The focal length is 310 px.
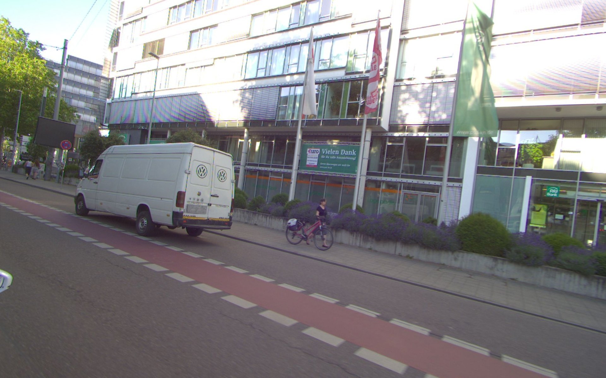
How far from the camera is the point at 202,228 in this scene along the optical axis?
785cm

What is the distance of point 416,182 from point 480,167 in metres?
3.65

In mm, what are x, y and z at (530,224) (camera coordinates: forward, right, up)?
(16816, 12187, -1395)

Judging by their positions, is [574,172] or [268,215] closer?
[268,215]

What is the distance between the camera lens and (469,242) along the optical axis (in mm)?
9476

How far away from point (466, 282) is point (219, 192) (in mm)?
6849

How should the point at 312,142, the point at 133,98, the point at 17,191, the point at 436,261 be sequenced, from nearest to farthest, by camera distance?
the point at 436,261 < the point at 17,191 < the point at 312,142 < the point at 133,98

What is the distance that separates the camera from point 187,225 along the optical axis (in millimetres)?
7518

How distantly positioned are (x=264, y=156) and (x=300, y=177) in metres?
4.55

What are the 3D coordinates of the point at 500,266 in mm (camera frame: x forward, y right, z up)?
(9003, 5671, -1911)

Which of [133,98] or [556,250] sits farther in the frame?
[133,98]

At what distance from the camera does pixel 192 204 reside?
762 cm

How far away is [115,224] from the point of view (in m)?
10.4

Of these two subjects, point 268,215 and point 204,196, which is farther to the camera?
point 268,215

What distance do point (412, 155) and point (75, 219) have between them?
80.9 ft

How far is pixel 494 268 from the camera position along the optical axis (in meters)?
9.09

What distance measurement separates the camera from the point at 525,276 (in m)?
8.68

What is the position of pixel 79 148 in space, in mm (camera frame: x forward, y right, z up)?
(23570, -17006, 3558)

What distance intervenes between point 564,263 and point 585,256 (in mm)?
582

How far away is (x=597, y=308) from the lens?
709cm

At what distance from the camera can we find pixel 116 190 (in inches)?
374

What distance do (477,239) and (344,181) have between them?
47.4 ft

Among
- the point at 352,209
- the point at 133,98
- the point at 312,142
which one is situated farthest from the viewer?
the point at 133,98
